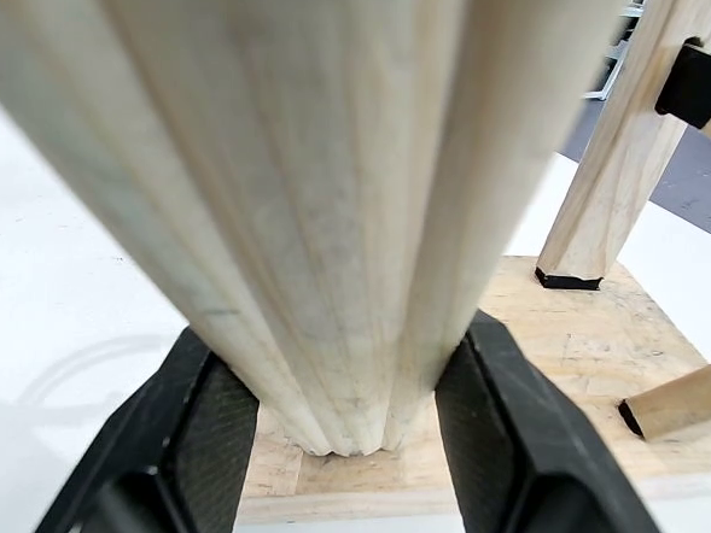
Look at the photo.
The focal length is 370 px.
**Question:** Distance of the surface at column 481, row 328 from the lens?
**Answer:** Approx. 6.8 centimeters

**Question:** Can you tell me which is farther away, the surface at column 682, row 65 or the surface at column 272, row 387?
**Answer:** The surface at column 682, row 65

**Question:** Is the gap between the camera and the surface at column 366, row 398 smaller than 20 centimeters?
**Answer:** Yes

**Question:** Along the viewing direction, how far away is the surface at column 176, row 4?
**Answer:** Approx. 3.0 centimeters

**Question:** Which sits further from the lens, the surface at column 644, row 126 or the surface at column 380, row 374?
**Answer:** The surface at column 644, row 126

